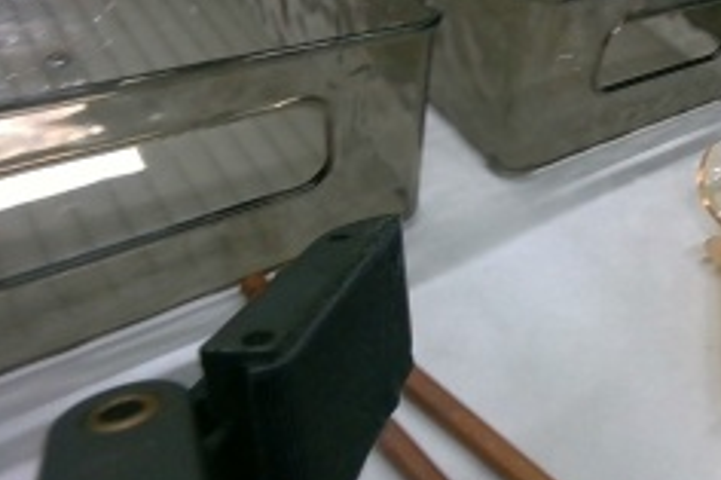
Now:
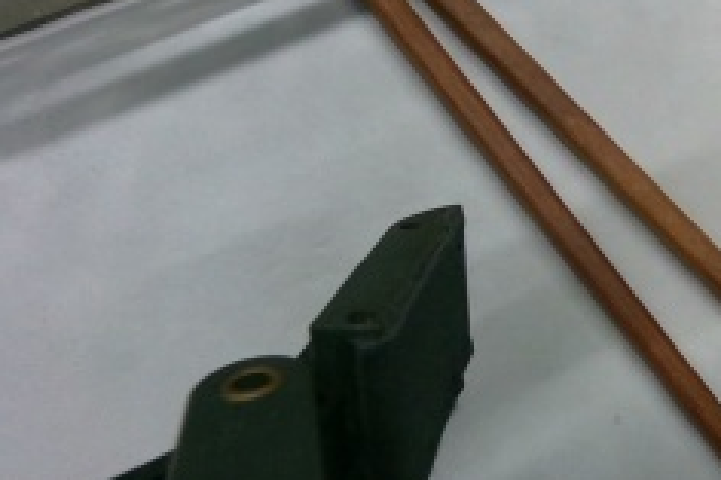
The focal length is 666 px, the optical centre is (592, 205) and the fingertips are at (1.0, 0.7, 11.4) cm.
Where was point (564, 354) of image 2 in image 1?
out of view
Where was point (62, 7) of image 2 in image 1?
[4, 366]
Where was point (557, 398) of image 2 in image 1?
out of view
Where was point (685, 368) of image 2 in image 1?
out of view
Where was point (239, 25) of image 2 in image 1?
[167, 365]
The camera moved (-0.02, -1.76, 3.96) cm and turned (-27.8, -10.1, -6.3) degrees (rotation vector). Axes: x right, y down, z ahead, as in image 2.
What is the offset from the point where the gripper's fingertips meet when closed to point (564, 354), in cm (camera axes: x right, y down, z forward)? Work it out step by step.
Same point in image 1: out of view, so can't triangulate
Depth by eye ≈ 13.4 cm
Right of the camera = (x - centre x) * depth / focal length = (564 - 592) * 13.4 / 666 = -0.6 cm
Down from the camera = (y - centre y) * depth / focal length = (354 - 205) * 13.4 / 666 = 3.0 cm
Offset = (right, down, depth) - fingertips = (-0.6, 3.0, 13.4) - (1.0, 0.7, 11.4) = (-1.6, 2.3, 2.0) cm
Between the fingers? no
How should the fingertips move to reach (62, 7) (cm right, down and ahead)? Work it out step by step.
Same point in image 1: (4, 366)
Lens distortion: small
With the camera's turn undone = (4, 366) rotated by (27.8, 10.1, 6.3) degrees = (181, -17)
Disparity in x = 181 - 62 = 119 px
Pixels from centre = 181 - 592 = -411 px
Depth = (focal length * move right - pixels from centre * move ahead) / disparity = (666 * (-0.02) - (-411) * 3.96) / 119 = (-13.32 - (-1627.56)) / 119 = 1614.24 / 119 = 13.6 cm
Right of the camera ≈ -11.0 cm
Down from the camera ≈ -4.1 cm
Offset = (right, down, depth) - fingertips = (-11.0, -4.1, 13.6) - (1.0, 0.7, 11.4) = (-12.0, -4.8, 2.2) cm
Between the fingers? no
